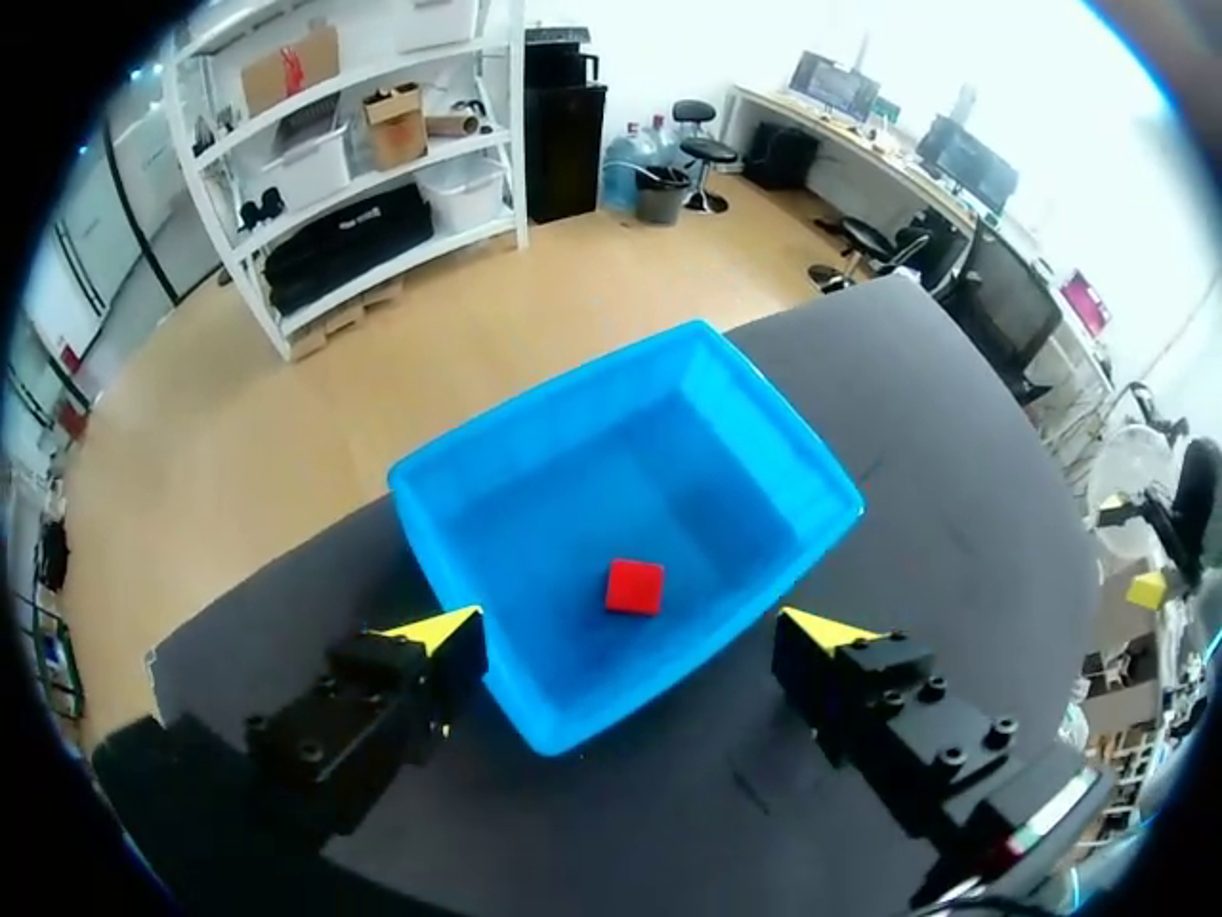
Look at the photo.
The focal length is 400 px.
Operator: Give me the depth of the red cube.
Robot: 0.217m, roughly.
Operator: The red cube width?
Robot: Approximately 0.032m.
